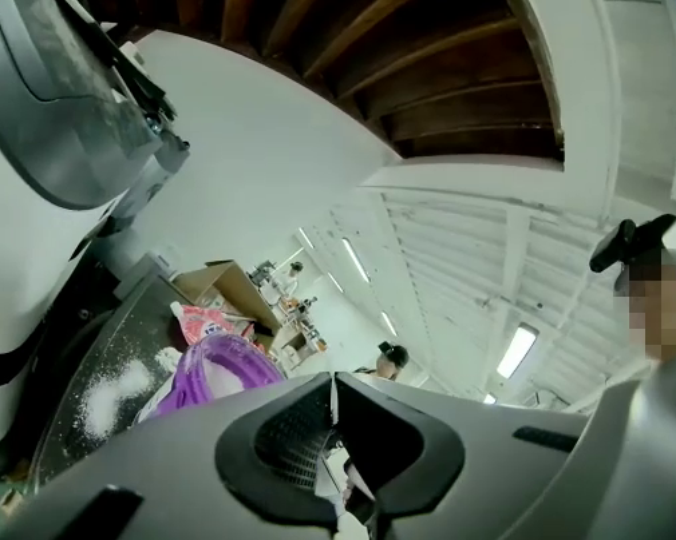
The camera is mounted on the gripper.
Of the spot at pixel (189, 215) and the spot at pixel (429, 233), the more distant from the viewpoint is the spot at pixel (429, 233).
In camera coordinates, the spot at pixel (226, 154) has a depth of one hundred three centimetres.
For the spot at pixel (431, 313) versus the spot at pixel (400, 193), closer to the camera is the spot at pixel (400, 193).
